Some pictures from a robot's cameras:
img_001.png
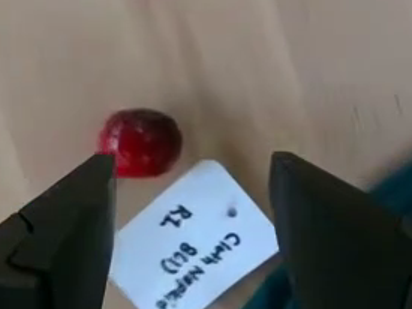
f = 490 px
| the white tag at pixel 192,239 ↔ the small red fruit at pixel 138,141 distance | 4.0cm. |
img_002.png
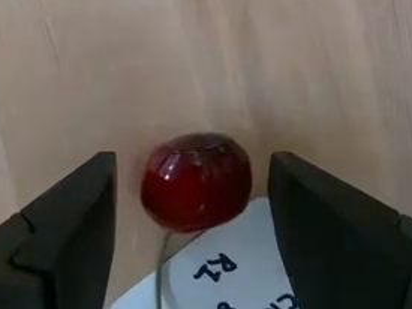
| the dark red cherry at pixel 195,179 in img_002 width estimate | 2.4cm. |
